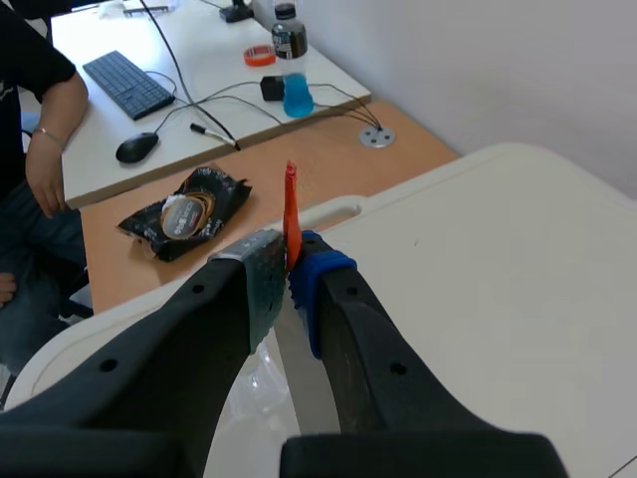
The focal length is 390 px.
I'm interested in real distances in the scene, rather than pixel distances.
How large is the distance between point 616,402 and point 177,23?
59.60 inches

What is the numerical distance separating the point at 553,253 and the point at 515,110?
1.170 feet

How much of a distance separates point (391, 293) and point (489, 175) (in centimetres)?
17.5

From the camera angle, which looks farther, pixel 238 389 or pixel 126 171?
pixel 126 171

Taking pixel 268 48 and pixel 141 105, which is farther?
pixel 268 48

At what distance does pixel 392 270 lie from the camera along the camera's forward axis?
33.1cm

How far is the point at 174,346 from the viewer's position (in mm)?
73

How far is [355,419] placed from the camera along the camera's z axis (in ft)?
0.233

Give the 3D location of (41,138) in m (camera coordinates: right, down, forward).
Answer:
(-0.623, -0.215, 0.846)

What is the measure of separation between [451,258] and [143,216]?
0.539 metres

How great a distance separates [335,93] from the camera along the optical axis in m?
0.928

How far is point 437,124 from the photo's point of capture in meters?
0.784

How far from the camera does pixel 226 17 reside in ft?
4.211

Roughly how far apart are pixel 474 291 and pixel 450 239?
5.5 centimetres

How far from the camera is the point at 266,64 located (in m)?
1.055

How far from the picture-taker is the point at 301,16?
111.0cm

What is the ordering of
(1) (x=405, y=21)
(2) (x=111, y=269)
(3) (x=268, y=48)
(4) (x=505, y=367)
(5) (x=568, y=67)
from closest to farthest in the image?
(4) (x=505, y=367) → (5) (x=568, y=67) → (2) (x=111, y=269) → (1) (x=405, y=21) → (3) (x=268, y=48)

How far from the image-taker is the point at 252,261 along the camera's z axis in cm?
10.5

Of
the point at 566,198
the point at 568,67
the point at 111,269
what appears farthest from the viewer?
the point at 111,269

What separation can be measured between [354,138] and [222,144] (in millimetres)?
281

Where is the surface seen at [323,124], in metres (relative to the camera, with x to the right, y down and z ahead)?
(-0.001, -0.248, 0.866)

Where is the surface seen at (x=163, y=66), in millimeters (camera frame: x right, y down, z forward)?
(-457, -484, 1098)
